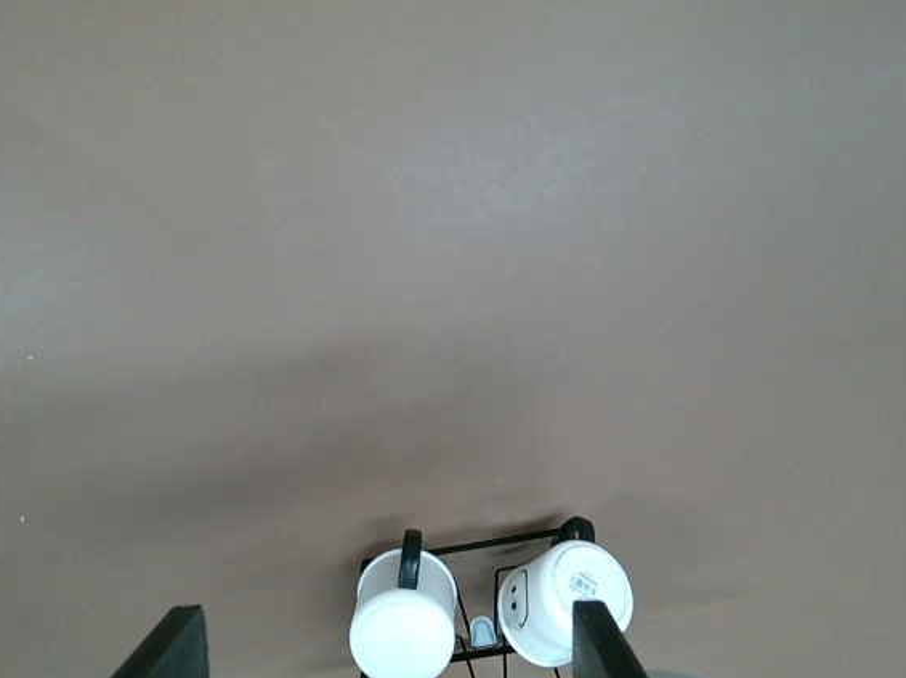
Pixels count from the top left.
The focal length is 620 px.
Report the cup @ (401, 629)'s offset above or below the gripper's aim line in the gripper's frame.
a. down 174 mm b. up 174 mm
a
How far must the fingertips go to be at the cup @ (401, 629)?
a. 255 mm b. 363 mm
b
